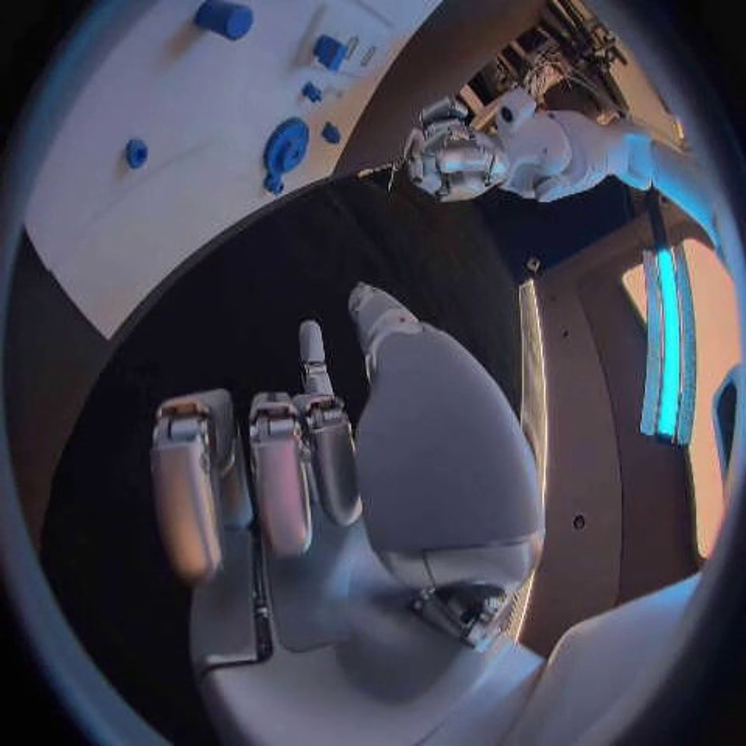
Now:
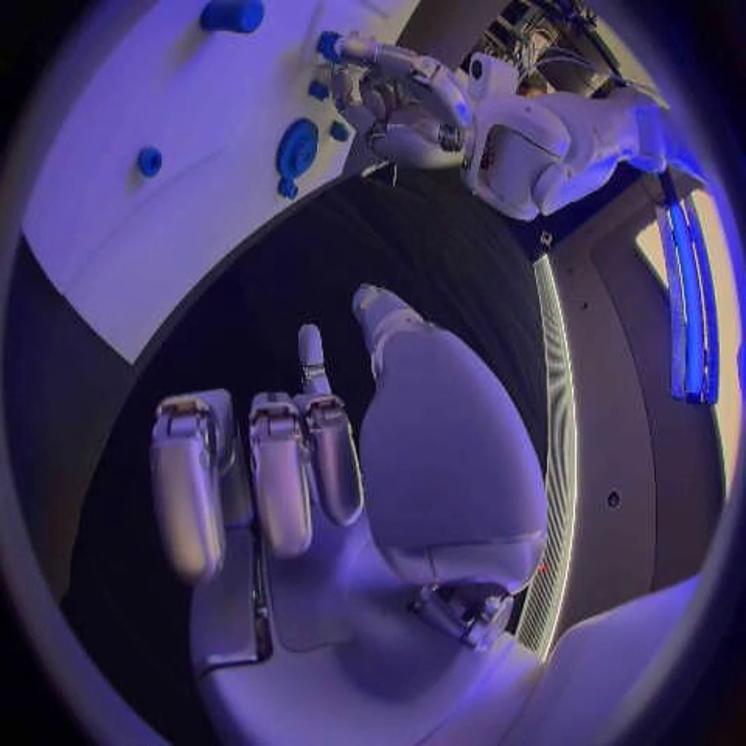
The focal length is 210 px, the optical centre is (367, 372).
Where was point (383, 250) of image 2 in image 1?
[369, 254]
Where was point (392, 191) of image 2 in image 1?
[385, 197]
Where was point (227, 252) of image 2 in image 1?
[208, 241]
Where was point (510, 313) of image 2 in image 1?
[491, 331]
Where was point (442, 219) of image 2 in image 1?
[431, 231]
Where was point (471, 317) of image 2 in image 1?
[451, 331]
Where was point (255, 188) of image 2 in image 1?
[240, 182]
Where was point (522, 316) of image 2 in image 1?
[503, 335]
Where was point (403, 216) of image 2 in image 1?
[393, 222]
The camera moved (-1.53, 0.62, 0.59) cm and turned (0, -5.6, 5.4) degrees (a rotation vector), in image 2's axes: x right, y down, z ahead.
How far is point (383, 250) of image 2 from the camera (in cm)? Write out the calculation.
Same point in image 1: (369, 254)
Lens distortion: too large to triangulate
Depth ≈ 86.0 cm
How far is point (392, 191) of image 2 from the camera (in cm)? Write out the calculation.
Same point in image 1: (385, 197)
Lens distortion: too large to triangulate
Depth ≈ 100.6 cm
